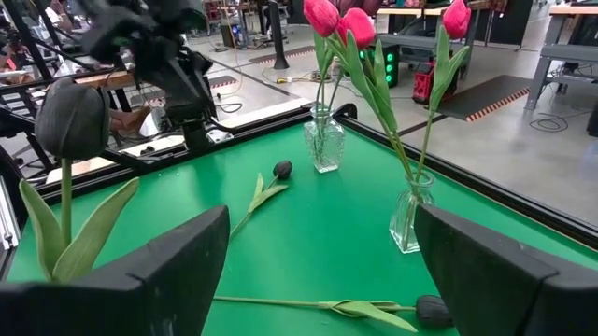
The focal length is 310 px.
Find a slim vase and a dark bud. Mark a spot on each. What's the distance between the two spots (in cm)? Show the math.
Slim vase: pixel (416, 195), depth ~ 41.1 cm
Dark bud: pixel (71, 119), depth ~ 16.5 cm
Difference across the image ~ 29.1 cm
Depth difference = 41.1 - 16.5 = 24.6 cm
Distance = sqrt(difference across the image**2 + depth difference**2) = sqrt(29.1**2 + 24.6**2) = 38.1 cm
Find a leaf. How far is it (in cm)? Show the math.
Position in the image: (79, 255)
Edges: (86, 221), (107, 236)
Size in the image = sqrt((107 - 86)**2 + (236 - 221)**2) = 26 px
True size ~ 1.5 cm
Distance = focal length * true size / size in the image = 310 * 1.5 / 26 = 17.9 cm
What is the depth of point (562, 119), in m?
2.566
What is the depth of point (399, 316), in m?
0.358
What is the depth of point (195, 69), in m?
0.437
